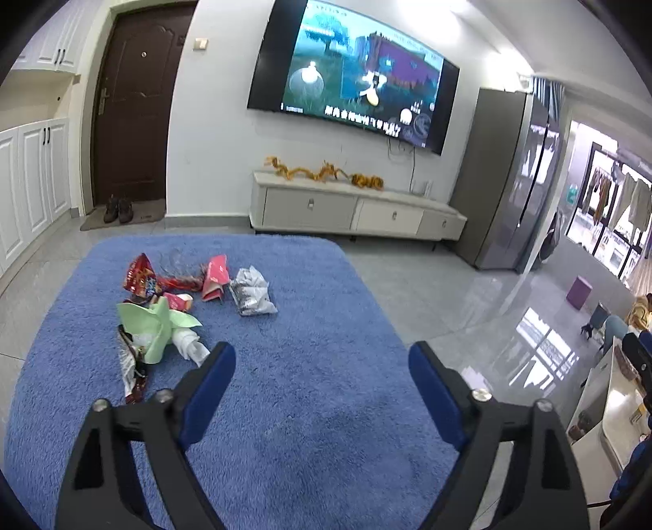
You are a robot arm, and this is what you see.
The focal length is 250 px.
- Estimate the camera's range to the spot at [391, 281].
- It's about 1.47 m away.
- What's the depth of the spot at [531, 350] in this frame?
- Approximately 1.14 m.
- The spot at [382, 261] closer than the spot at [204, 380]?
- Nope
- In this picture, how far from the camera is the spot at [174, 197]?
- It's about 1.41 m away.
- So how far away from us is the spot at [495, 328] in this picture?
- 1.27 m from the camera.
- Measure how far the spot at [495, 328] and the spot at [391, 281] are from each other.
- Roughly 0.76 m.
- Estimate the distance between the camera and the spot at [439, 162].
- Roughly 1.90 m from the viewpoint.
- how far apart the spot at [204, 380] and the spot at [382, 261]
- I get 1.66 m.
